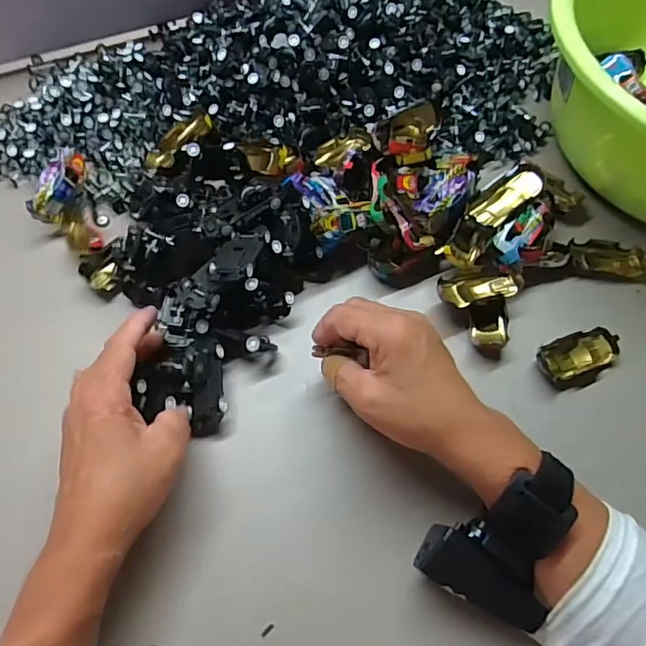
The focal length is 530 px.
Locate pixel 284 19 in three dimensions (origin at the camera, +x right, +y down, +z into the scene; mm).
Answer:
(-33, -262, 453)

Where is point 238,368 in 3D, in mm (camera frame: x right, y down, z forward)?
(-62, 34, 388)

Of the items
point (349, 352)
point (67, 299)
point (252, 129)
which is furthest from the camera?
point (252, 129)

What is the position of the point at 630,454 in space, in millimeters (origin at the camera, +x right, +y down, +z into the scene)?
(452, 192, 772)

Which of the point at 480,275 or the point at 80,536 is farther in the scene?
the point at 480,275

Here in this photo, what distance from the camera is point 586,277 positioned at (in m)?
0.427

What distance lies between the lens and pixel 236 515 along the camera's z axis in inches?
13.53

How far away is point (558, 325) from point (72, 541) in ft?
1.190

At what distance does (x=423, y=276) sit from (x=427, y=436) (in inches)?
6.73

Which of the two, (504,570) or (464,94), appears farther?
(464,94)

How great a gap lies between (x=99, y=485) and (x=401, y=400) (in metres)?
0.167

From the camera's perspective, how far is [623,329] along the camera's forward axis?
0.774 meters

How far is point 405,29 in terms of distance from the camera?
0.475 m

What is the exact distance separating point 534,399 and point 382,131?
0.247 m

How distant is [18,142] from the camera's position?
1.474 feet

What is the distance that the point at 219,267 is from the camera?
359mm

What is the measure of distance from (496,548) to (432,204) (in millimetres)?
243

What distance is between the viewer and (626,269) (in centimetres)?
43.5

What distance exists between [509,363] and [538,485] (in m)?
0.134

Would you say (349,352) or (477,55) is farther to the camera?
(477,55)

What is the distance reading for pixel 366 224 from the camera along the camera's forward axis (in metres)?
0.408

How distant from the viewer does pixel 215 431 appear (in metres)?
0.363

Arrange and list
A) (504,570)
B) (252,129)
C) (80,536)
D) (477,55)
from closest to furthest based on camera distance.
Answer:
(80,536) < (504,570) < (252,129) < (477,55)
